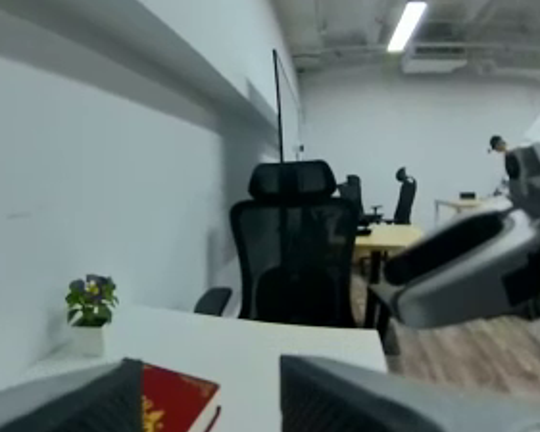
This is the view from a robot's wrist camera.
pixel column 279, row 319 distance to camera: 42.6 in
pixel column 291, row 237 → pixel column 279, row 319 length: 12.5 in
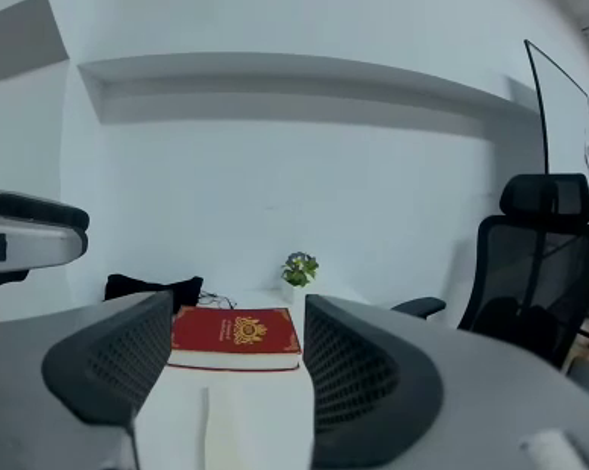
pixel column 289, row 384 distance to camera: 16.3 in
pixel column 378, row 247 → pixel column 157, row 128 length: 33.5 in
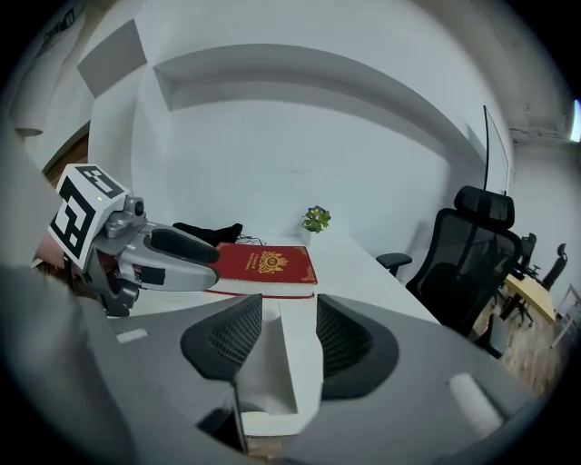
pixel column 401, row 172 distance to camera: 21.2 in
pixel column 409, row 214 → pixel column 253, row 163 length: 33.6 in
